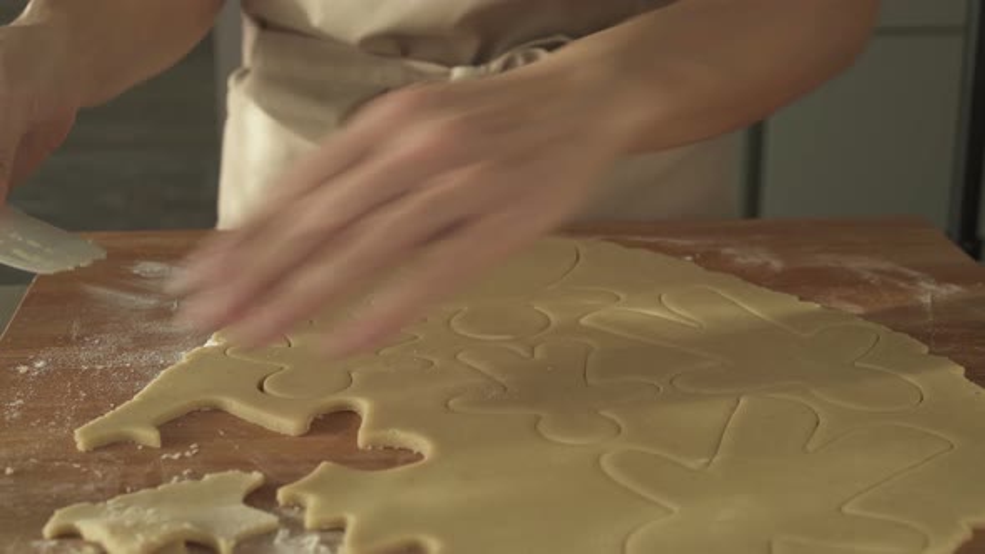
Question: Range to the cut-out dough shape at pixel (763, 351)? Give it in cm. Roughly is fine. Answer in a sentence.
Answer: Along the camera's viewing axis, the cut-out dough shape at pixel (763, 351) is 70 cm out.

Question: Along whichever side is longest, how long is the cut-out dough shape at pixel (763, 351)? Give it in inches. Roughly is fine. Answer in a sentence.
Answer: The actual length of the cut-out dough shape at pixel (763, 351) is close to 5 in.

